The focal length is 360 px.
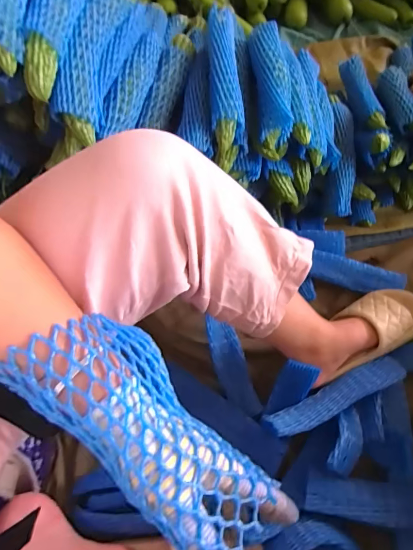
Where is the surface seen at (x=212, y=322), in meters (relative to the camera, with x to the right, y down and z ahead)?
(0.018, 0.076, 0.621)

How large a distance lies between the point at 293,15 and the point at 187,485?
4.046 ft

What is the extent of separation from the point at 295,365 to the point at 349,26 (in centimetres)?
105.6

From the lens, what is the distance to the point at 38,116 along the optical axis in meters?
0.51

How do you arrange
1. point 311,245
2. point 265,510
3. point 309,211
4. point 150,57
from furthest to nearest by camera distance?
point 309,211, point 150,57, point 311,245, point 265,510

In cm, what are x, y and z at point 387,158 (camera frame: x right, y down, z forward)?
(34.1, -22.0, 60.3)

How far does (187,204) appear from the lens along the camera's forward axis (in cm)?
31.6

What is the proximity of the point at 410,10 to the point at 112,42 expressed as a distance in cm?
96.2

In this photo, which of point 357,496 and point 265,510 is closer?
point 265,510

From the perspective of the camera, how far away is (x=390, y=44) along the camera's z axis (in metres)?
0.90

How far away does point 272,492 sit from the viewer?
0.30 meters

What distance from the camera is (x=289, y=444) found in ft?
1.76

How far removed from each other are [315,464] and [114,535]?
283mm

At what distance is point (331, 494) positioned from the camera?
48.9 cm

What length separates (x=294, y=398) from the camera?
1.779 ft

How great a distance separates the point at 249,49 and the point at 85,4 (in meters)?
0.25

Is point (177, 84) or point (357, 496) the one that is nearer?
point (357, 496)

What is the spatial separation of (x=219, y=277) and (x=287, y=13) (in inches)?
41.01

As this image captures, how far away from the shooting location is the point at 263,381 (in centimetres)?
62.7

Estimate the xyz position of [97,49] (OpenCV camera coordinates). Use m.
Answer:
(-0.145, -0.315, 0.498)

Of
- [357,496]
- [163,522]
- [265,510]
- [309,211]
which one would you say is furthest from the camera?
[309,211]

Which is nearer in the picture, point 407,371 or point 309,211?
point 407,371

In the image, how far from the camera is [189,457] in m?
0.28
